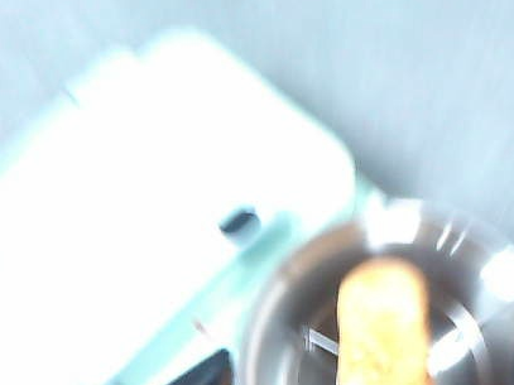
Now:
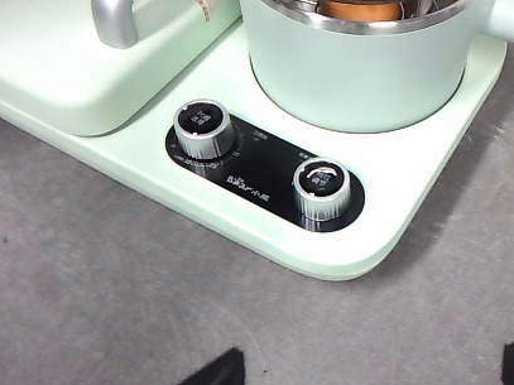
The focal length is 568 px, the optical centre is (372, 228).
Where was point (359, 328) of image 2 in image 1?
out of view
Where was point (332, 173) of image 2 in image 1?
out of view
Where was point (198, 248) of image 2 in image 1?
out of view
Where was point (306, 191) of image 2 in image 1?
out of view
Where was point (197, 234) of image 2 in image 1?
out of view
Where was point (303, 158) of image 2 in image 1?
out of view
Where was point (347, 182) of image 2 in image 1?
out of view
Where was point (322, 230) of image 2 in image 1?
out of view
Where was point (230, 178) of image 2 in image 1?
out of view
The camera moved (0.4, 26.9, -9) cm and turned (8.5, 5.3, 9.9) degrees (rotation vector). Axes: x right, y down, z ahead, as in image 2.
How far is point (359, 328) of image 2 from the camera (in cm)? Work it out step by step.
In image 1: out of view, so can't triangulate
Estimated depth ≈ 35.9 cm
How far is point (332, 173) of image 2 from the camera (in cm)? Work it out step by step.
In image 1: out of view, so can't triangulate
Estimated depth ≈ 33.2 cm
